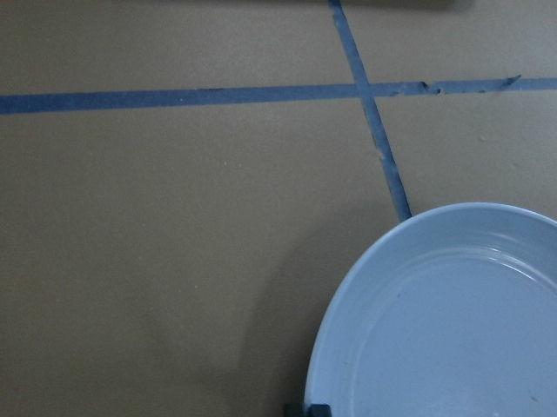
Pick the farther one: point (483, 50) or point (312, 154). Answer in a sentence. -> Comparing point (312, 154) and point (483, 50), the more distant object is point (483, 50).
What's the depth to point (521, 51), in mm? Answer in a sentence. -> Point (521, 51) appears at a camera distance of 316mm.
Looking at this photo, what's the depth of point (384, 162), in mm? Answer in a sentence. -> From the lens, point (384, 162) is about 244mm away.
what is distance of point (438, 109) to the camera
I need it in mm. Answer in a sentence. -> The camera is separated from point (438, 109) by 271mm.
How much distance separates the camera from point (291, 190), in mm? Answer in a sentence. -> The distance between the lens and point (291, 190) is 219mm.
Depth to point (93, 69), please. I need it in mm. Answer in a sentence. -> The camera's distance to point (93, 69) comes out to 205mm.
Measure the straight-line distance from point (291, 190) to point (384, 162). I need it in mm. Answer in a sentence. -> From point (291, 190) to point (384, 162) it is 65mm.
